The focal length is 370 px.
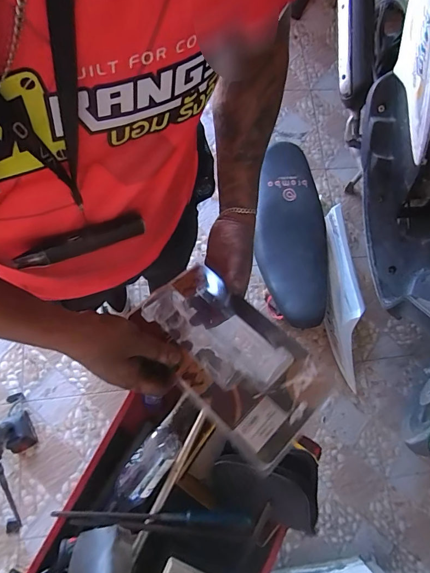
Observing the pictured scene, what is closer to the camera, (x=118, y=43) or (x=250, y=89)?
(x=118, y=43)

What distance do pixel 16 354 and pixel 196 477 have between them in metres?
0.93

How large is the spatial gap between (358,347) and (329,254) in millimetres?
377

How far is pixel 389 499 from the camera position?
1.29 metres

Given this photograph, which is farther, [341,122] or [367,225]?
[341,122]

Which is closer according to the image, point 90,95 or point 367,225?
point 90,95

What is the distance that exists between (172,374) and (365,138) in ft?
3.40

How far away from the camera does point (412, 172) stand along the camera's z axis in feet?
3.58

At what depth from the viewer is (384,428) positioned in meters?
1.32

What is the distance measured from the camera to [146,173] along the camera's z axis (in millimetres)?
328

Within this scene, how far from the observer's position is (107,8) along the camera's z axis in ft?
0.65

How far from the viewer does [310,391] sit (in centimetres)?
41.5

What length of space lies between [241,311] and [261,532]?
0.37 meters

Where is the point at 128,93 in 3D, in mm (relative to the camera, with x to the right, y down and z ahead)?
(-58, -130, 244)

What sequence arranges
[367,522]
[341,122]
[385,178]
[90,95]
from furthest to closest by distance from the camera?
[341,122]
[367,522]
[385,178]
[90,95]

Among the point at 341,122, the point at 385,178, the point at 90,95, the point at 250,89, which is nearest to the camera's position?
the point at 90,95

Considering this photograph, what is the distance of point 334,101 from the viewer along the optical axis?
156.8cm

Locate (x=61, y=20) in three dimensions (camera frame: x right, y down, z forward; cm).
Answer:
(-8.2, -14.2, 19.2)

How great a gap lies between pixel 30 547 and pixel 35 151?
1374 millimetres

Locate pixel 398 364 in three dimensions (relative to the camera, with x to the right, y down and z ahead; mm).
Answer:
(684, 287, 1375)

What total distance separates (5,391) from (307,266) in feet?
3.64

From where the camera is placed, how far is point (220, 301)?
489 mm

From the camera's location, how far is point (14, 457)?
1.27 meters
